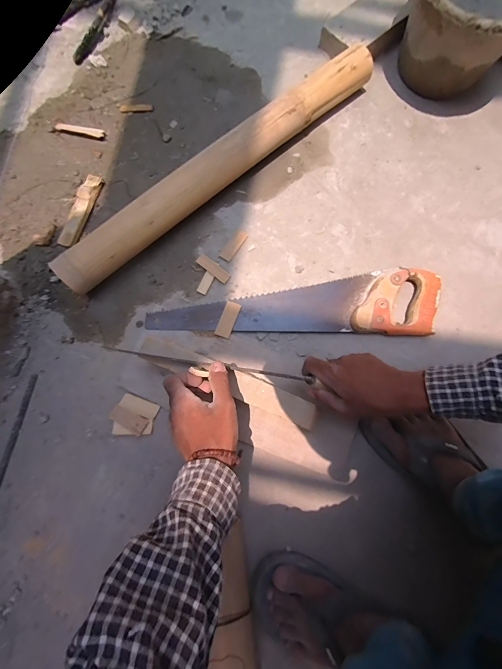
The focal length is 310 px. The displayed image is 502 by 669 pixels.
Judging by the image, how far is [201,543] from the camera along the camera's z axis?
261mm

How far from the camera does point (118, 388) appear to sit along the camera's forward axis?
20.08 inches

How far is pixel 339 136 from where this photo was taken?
0.609 meters

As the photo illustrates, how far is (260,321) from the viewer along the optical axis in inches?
20.82

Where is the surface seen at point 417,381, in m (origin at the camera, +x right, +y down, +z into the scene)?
(0.196, 0.055, 0.368)

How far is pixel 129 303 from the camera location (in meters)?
0.549

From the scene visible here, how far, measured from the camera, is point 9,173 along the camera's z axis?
1.955ft

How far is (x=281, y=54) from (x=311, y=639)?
102.4 cm

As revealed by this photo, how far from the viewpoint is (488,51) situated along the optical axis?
50.5 centimetres

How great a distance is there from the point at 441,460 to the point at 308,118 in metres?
0.605

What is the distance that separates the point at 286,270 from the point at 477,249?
35.0 centimetres

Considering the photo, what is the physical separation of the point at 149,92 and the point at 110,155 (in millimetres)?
160

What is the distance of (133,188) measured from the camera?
0.590m

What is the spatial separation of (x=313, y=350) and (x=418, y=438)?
0.660ft

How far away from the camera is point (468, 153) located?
1.944ft

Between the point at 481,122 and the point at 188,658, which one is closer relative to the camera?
the point at 188,658

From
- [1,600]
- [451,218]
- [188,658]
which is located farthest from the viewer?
[451,218]

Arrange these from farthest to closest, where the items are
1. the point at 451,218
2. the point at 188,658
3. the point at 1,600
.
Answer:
the point at 451,218 → the point at 1,600 → the point at 188,658

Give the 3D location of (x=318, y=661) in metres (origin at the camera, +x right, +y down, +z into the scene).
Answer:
(0.090, 0.436, 0.417)

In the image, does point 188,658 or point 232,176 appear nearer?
point 188,658

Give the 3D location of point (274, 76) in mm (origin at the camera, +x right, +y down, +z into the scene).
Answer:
(49, -525, 637)

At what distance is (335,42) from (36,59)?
599 millimetres
